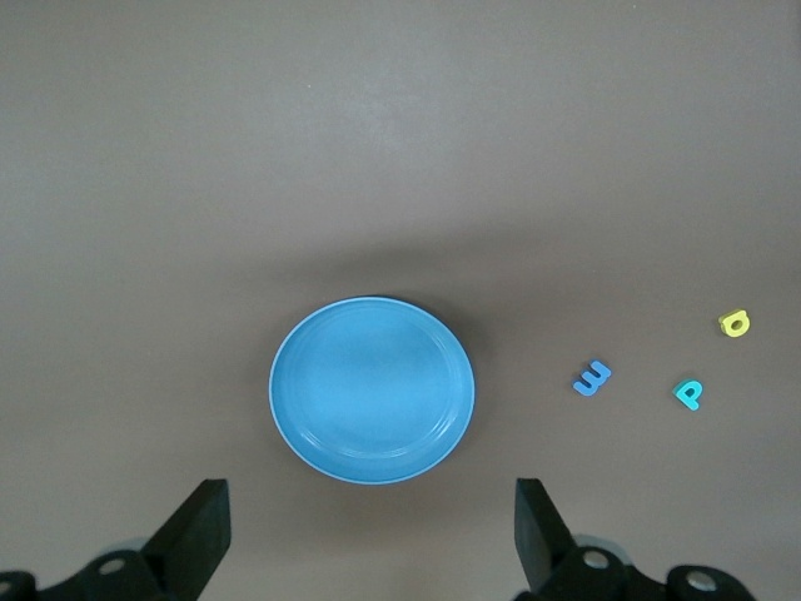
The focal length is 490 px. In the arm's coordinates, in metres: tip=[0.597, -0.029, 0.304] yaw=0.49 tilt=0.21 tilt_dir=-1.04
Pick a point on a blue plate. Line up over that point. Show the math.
Blue plate: pixel (373, 388)
Where the gripper would land: (390, 275)
Offset right in the image ≈ -0.019 m
Offset up in the image ≈ -0.114 m
Image right, in the arm's axes = (cos(yaw), sin(yaw)) = (cos(0.49), sin(0.49)) = (0.882, 0.471)
Image up, in the arm's axes = (-sin(yaw), cos(yaw)) = (-0.471, 0.882)
Move = offset right × image right + offset up × image up = -0.019 × (0.882, 0.471) + (-0.114) × (-0.471, 0.882) = (0.037, -0.109) m
New position = tip + move = (0.597, -0.029) + (0.037, -0.109) = (0.634, -0.138) m
Length of the move = √(0.037² + (-0.109)²) = 0.115 m
Already lined up (within 0.02 m)? 0.115 ≥ 0.02, so no
